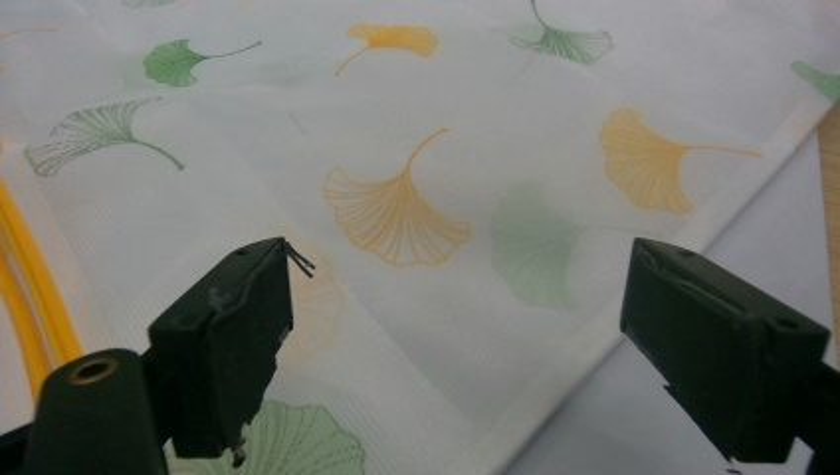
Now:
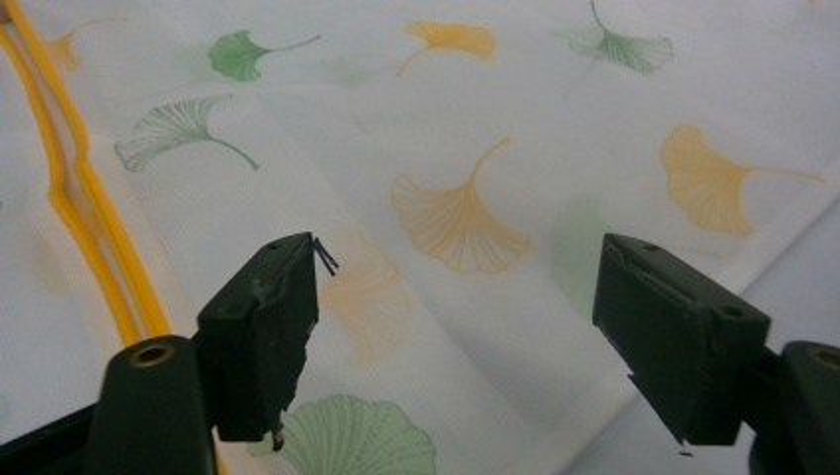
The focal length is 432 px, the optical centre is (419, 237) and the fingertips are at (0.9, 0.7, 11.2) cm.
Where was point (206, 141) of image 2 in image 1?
[129, 143]
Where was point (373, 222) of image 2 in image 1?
[305, 218]
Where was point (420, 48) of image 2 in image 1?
[361, 49]
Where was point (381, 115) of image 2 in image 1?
[317, 113]
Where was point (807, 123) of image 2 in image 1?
[743, 103]
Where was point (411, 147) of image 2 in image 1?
[346, 142]
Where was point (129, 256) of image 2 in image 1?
[36, 265]
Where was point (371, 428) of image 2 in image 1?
[296, 435]
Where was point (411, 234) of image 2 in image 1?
[345, 229]
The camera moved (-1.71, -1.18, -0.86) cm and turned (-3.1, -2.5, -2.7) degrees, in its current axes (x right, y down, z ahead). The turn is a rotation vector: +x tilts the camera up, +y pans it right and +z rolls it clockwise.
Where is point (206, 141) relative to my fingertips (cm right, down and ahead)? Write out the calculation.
In image 1: (129, 143)
Lens distortion: small
With the camera's turn undone = (129, 143) rotated by (3.1, 2.5, 2.7) degrees = (157, 108)
Shift in x = 157 − 206 = -49 px
Pixels from centre = 157 − 419 = -262 px
Depth = (focal length × move right − pixels from centre × move ahead) / shift = (432 × (-1.71) − (-262) × (-0.86)) / (-49) = (-738.72 − 225.32) / (-49) = -964.04 / (-49) = 19.7 cm
Right of the camera = (x − centre x) × depth / focal length = (206 − 419) × 19.7 / 432 = -9.7 cm
Down from the camera = (y − centre y) × depth / focal length = (141 − 237) × 19.7 / 432 = -4.4 cm
From the fingertips = (right, down, depth) − fingertips = (-9.7, -4.4, 19.7) − (0.9, 0.7, 11.2) = (-10.6, -5.1, 8.5) cm
Between the fingers? no
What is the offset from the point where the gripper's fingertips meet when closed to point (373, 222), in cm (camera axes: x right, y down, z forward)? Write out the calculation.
In image 1: (305, 218)
Lens distortion: small
With the camera's turn undone = (305, 218) rotated by (3.1, 2.5, 2.7) degrees = (326, 190)
Shift in x = 326 − 373 = -47 px
Pixels from centre = 326 − 419 = -93 px
Depth = (focal length × move right − pixels from centre × move ahead) / shift = (432 × (-1.71) − (-93) × (-0.86)) / (-47) = (-738.72 − 79.98) / (-47) = -818.7 / (-47) = 17.4 cm
Right of the camera = (x − centre x) × depth / focal length = (373 − 419) × 17.4 / 432 = -1.9 cm
Down from the camera = (y − centre y) × depth / focal length = (222 − 237) × 17.4 / 432 = -0.6 cm
From the fingertips = (right, down, depth) − fingertips = (-1.9, -0.6, 17.4) − (0.9, 0.7, 11.2) = (-2.8, -1.3, 6.2) cm
Between the fingers? no
